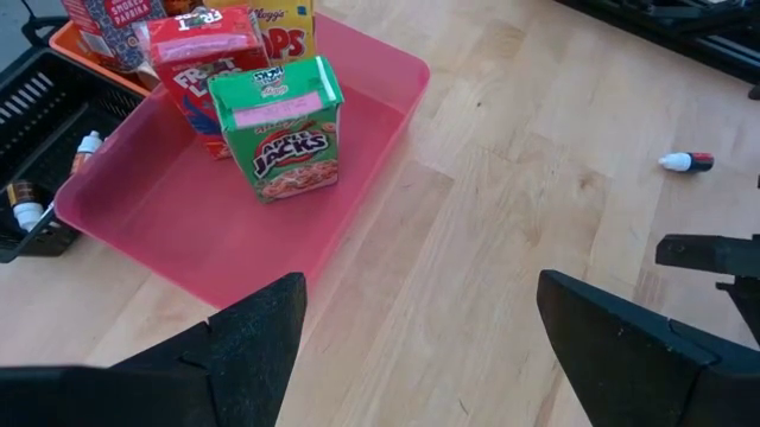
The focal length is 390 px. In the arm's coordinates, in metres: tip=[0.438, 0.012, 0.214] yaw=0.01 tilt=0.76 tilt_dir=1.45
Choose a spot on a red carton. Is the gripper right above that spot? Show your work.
Red carton: pixel (207, 45)
Going straight down, the gripper lands at: (364, 347)
Offset right in the picture ≈ -0.114 m
Offset up in the picture ≈ 0.171 m
Picture right, in the arm's axes = (cos(yaw), sin(yaw)) = (cos(0.01), sin(0.01)) = (1.000, 0.010)
Picture up, in the arm's axes = (-sin(yaw), cos(yaw)) = (-0.010, 1.000)
Move = offset right * picture right + offset up * picture up = -0.114 * (1.000, 0.010) + 0.171 * (-0.010, 1.000) = (-0.116, 0.170) m
Goal = tip + move = (0.438, 0.012) + (-0.116, 0.170) = (0.322, 0.182) m
Length of the move = sqrt((-0.116)^2 + 0.170^2) = 0.206 m
Lined up (within 0.02 m)? 0.206 >= 0.02, so no
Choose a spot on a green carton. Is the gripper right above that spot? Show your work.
Green carton: pixel (278, 102)
Going straight down, the gripper lands at: (364, 347)
Offset right in the picture ≈ -0.066 m
Offset up in the picture ≈ 0.134 m
Picture right, in the arm's axes = (cos(yaw), sin(yaw)) = (cos(0.01), sin(0.01)) = (1.000, 0.010)
Picture up, in the arm's axes = (-sin(yaw), cos(yaw)) = (-0.010, 1.000)
Move = offset right * picture right + offset up * picture up = -0.066 * (1.000, 0.010) + 0.134 * (-0.010, 1.000) = (-0.067, 0.133) m
Goal = tip + move = (0.438, 0.012) + (-0.067, 0.133) = (0.371, 0.145) m
Length of the move = sqrt((-0.067)^2 + 0.133^2) = 0.149 m
Lined up (within 0.02 m)? 0.149 >= 0.02, so no
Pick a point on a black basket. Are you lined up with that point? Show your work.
Black basket: pixel (62, 101)
Going straight down, the gripper lands at: (364, 347)
Offset right in the picture ≈ -0.277 m
Offset up in the picture ≈ 0.204 m
Picture right, in the arm's axes = (cos(yaw), sin(yaw)) = (cos(0.01), sin(0.01)) = (1.000, 0.010)
Picture up, in the arm's axes = (-sin(yaw), cos(yaw)) = (-0.010, 1.000)
Move = offset right * picture right + offset up * picture up = -0.277 * (1.000, 0.010) + 0.204 * (-0.010, 1.000) = (-0.279, 0.201) m
Goal = tip + move = (0.438, 0.012) + (-0.279, 0.201) = (0.159, 0.213) m
Length of the move = sqrt((-0.279)^2 + 0.201^2) = 0.344 m
Lined up (within 0.02 m)? 0.344 >= 0.02, so no
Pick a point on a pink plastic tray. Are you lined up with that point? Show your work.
Pink plastic tray: pixel (164, 202)
Going straight down, the gripper lands at: (364, 347)
Offset right in the picture ≈ -0.179 m
Offset up in the picture ≈ 0.119 m
Picture right, in the arm's axes = (cos(yaw), sin(yaw)) = (cos(0.01), sin(0.01)) = (1.000, 0.010)
Picture up, in the arm's axes = (-sin(yaw), cos(yaw)) = (-0.010, 1.000)
Move = offset right * picture right + offset up * picture up = -0.179 * (1.000, 0.010) + 0.119 * (-0.010, 1.000) = (-0.180, 0.117) m
Goal = tip + move = (0.438, 0.012) + (-0.180, 0.117) = (0.258, 0.129) m
Length of the move = sqrt((-0.180)^2 + 0.117^2) = 0.215 m
Lined up (within 0.02 m)? 0.215 >= 0.02, so no
